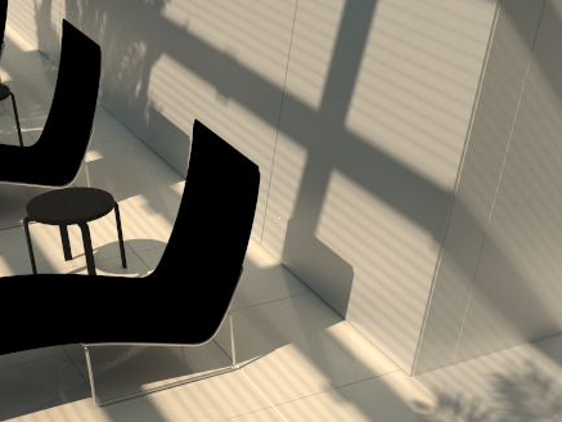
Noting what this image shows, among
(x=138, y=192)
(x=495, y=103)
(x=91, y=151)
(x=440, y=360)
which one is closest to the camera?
(x=495, y=103)

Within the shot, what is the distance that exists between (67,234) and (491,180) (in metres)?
3.12

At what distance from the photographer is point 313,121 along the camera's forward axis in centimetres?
730

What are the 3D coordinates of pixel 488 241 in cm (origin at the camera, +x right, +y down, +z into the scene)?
(112, 16, 615)

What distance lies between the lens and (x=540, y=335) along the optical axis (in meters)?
6.57

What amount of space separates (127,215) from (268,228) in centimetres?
125

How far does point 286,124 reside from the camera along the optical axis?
7626 millimetres

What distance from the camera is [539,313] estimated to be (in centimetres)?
650

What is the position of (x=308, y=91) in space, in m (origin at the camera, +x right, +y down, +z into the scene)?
(0.17, -0.71, 7.36)

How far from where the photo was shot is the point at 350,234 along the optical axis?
686 cm

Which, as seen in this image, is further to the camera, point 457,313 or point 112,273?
point 112,273

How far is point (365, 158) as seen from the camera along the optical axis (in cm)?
672

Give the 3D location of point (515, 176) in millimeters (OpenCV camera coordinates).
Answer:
(1233, -173, 6077)

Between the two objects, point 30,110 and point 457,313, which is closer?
point 457,313

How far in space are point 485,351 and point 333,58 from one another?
1982mm

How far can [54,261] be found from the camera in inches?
309

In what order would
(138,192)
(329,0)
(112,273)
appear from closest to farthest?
1. (329,0)
2. (112,273)
3. (138,192)

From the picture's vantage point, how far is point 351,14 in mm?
6898

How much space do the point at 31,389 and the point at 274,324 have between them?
1.51 m

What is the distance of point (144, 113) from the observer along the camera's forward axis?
32.7 feet

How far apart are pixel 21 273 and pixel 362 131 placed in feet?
8.37

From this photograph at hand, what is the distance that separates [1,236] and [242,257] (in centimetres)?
277

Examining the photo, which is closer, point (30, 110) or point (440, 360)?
point (440, 360)
